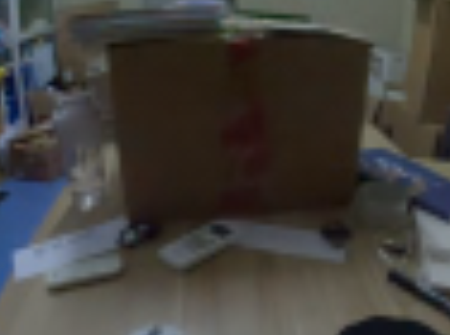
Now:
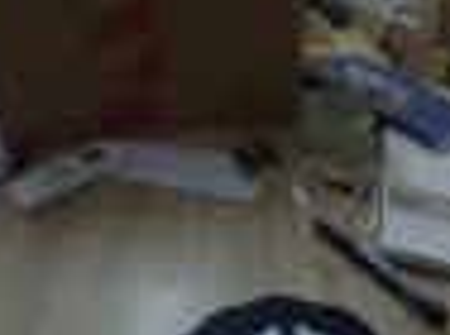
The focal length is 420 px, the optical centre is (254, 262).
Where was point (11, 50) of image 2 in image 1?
[150, 142]
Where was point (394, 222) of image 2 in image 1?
[435, 269]
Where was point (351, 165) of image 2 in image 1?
[399, 236]
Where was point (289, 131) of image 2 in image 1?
[351, 213]
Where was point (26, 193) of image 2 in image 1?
[177, 257]
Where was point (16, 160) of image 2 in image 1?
[148, 230]
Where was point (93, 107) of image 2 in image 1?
[211, 193]
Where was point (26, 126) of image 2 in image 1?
[153, 204]
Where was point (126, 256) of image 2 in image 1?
[274, 298]
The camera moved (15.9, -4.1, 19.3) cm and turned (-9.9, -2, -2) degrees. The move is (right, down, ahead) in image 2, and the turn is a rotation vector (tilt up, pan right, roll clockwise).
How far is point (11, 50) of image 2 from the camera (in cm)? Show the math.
Match in image 1: (150, 142)
Lens distortion: too large to triangulate
Depth by eye ≈ 39.0 cm
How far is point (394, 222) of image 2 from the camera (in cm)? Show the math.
Match in image 1: (435, 269)
Lens distortion: too large to triangulate
Depth by eye ≈ 37.1 cm
